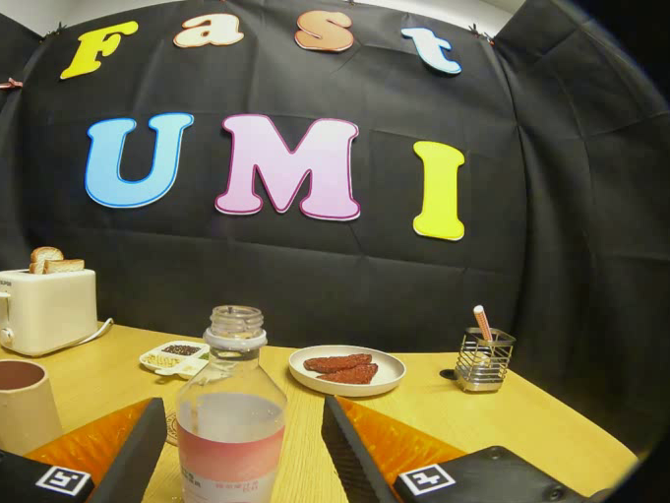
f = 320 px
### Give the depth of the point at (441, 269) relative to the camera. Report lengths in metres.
Maybe 0.765 m.

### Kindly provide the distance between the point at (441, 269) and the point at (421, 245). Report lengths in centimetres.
It's about 8.3 cm.

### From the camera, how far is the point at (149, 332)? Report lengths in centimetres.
60.6 cm.

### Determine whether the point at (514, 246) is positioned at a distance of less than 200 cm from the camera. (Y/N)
Y

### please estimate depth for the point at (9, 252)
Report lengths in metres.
Around 0.623 m.

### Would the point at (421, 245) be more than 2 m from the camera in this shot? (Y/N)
N

